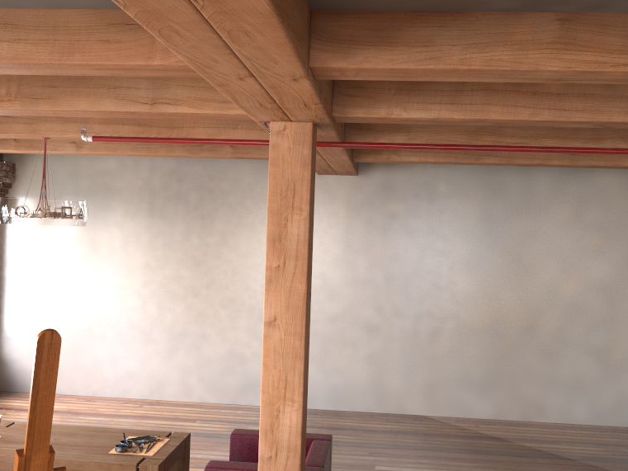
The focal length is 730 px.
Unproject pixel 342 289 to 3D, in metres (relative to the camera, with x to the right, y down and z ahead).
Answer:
(0.37, 0.70, 9.59)

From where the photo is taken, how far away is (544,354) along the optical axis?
9.34m

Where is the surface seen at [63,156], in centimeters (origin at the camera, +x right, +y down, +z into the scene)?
(-340, -108, 996)

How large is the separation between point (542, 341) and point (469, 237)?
1.60 m

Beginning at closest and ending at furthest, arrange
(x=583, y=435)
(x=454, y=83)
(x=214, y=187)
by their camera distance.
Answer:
(x=454, y=83)
(x=583, y=435)
(x=214, y=187)

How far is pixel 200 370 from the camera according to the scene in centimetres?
978

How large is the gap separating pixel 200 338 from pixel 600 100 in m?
6.47

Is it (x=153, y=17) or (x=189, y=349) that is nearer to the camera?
(x=153, y=17)

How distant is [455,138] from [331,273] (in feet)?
12.2

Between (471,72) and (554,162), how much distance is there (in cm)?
454

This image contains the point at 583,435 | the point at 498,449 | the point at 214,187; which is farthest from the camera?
the point at 214,187

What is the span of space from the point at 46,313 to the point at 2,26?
7049 millimetres

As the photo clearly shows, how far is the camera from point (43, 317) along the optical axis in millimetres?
9994

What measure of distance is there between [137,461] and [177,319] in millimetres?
4312

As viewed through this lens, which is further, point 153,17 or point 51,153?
point 51,153

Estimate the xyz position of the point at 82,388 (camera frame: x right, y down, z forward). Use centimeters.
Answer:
(-314, 208, 994)

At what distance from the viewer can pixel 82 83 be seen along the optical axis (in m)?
5.08

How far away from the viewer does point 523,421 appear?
9330mm

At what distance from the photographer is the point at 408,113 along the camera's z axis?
15.9 feet

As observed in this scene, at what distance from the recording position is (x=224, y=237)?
974cm

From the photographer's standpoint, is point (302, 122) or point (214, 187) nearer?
point (302, 122)

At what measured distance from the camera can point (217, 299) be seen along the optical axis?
9.75 m

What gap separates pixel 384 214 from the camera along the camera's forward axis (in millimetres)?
9529
